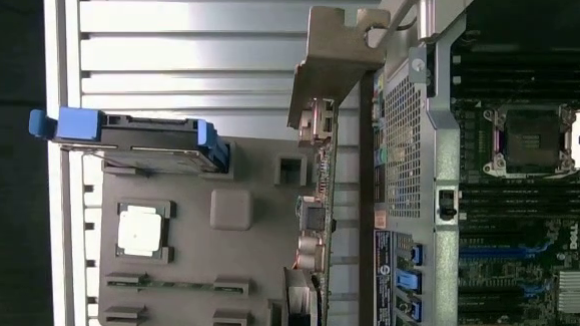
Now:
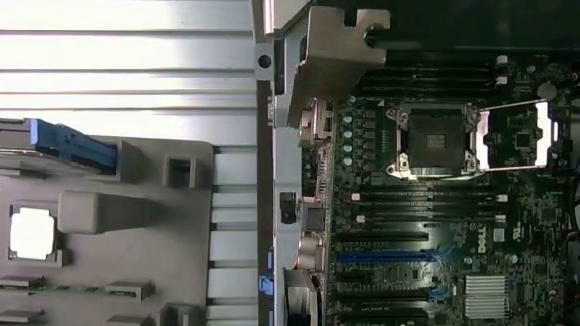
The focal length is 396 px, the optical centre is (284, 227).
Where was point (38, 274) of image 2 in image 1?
[142, 271]
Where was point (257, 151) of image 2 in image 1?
[359, 151]
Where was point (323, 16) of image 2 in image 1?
moved
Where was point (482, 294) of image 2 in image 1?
[575, 289]
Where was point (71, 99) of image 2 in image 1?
[173, 99]
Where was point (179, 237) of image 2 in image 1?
[280, 234]
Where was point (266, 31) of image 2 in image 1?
[421, 35]
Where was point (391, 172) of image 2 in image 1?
[487, 171]
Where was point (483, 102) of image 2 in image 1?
[577, 103]
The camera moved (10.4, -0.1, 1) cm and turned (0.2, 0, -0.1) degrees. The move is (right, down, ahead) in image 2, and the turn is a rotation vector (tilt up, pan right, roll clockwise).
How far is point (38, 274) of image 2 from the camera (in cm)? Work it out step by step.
Same point in image 1: (142, 271)
Lens distortion: small
Without the rotation = (142, 271) rotated by (-0.2, 0, 0.1) degrees = (142, 272)
Parallax in x = 142 - 38 = 104 px
Pixels from centre = 142 - 284 = -142 px
Depth = (focal length × move right - pixels from centre × move ahead) / parallax = (396 × 10.4 - (-142) × 1) / 104 = (4118.4 - (-142)) / 104 = 4260.4 / 104 = 41.0 cm
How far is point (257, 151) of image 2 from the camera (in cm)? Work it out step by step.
Same point in image 1: (359, 151)
Lens distortion: small
Without the rotation = (359, 151) rotated by (-0.2, 0, 0.1) degrees = (359, 153)
Parallax in x = 359 - 257 = 102 px
Pixels from centre = 359 - 284 = 75 px
Depth = (focal length × move right - pixels from centre × move ahead) / parallax = (396 × 10.4 - 75 × 1) / 102 = (4118.4 - 75) / 102 = 4043.4 / 102 = 39.6 cm
